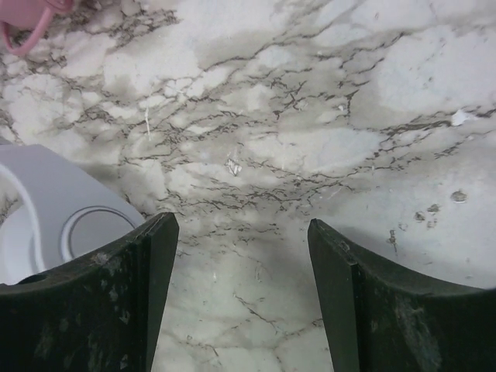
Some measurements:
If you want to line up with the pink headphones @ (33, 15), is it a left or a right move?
Easy: left.

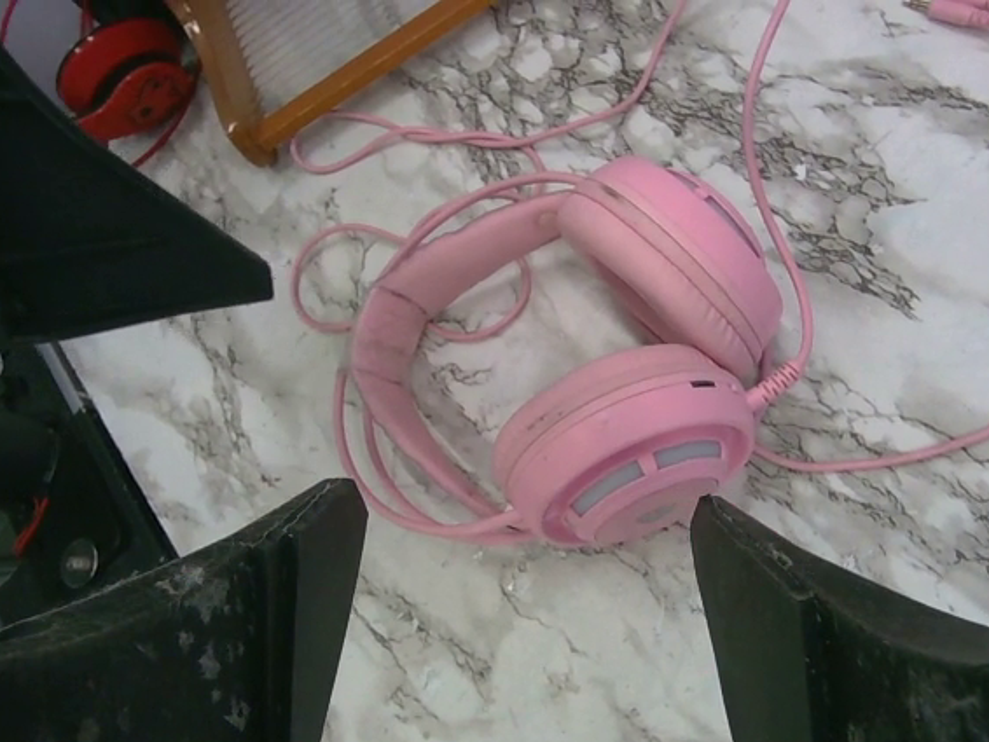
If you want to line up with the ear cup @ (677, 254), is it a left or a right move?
Easy: right.

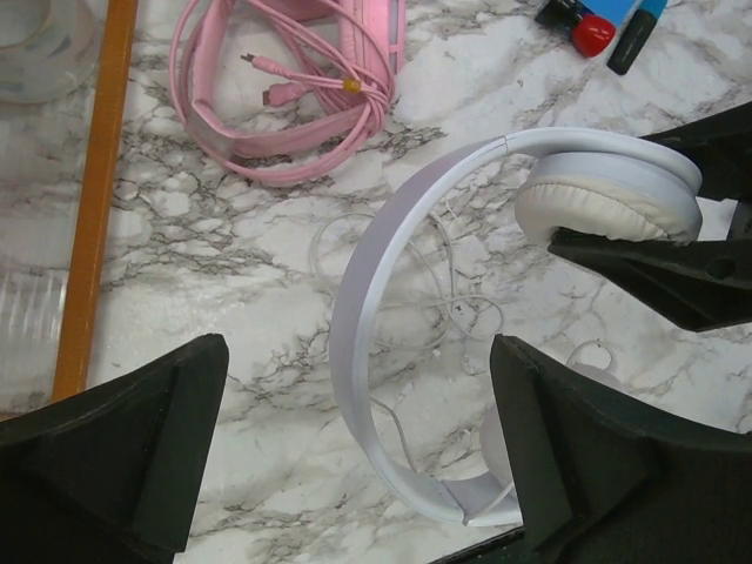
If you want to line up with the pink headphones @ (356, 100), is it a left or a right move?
Easy: left.

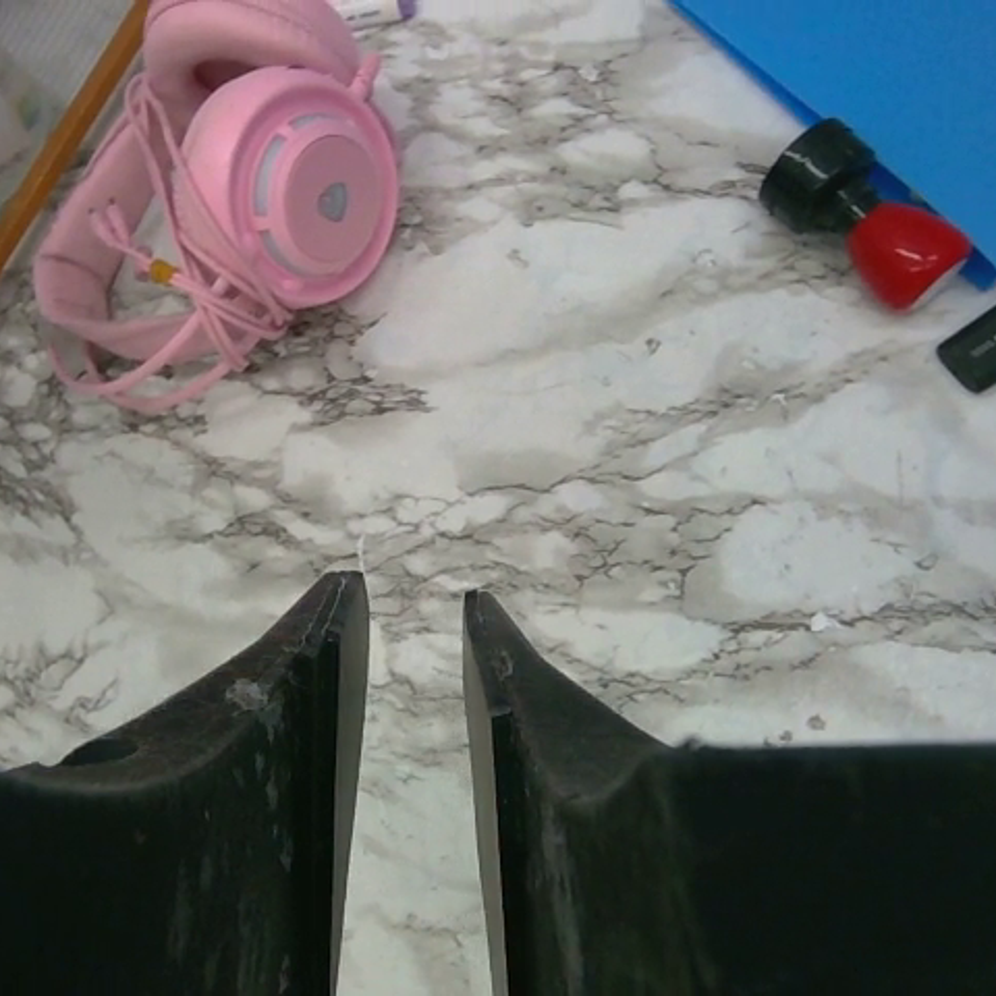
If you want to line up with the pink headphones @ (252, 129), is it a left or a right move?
Easy: left.

